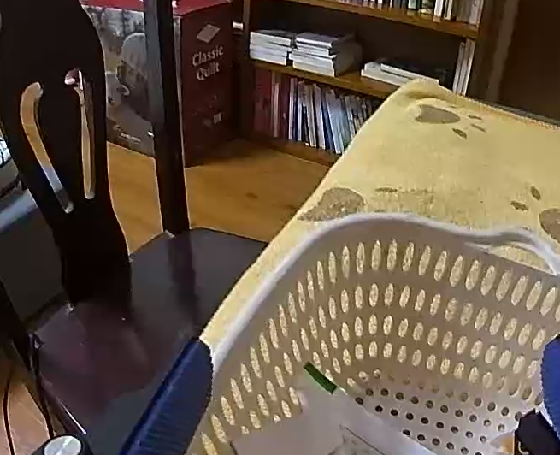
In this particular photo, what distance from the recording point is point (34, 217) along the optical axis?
1.127 meters

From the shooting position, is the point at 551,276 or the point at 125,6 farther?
the point at 125,6

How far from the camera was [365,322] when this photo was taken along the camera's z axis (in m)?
0.223

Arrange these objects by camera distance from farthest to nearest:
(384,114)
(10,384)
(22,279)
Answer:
(22,279) > (10,384) > (384,114)

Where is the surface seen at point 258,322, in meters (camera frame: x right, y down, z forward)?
(-0.007, 0.030, 0.166)

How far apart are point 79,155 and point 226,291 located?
0.268m

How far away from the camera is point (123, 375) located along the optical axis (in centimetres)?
59.3

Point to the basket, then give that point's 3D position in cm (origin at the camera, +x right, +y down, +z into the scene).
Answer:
(421, 296), at (6.0, 3.0, 22.0)

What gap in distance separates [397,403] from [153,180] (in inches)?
64.83

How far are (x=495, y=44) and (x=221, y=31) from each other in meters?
0.915

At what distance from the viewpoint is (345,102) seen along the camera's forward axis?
1.746m

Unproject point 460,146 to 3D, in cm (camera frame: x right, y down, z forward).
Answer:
(13.7, -6.2, 38.4)

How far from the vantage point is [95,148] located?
0.650 m

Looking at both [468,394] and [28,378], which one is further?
[28,378]

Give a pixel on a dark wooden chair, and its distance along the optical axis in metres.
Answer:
(37, 4), 0.507 metres

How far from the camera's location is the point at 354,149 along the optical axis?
1.287ft

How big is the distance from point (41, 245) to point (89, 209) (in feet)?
1.970

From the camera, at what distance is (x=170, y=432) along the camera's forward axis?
0.090 m

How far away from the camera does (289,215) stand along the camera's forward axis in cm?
163.2
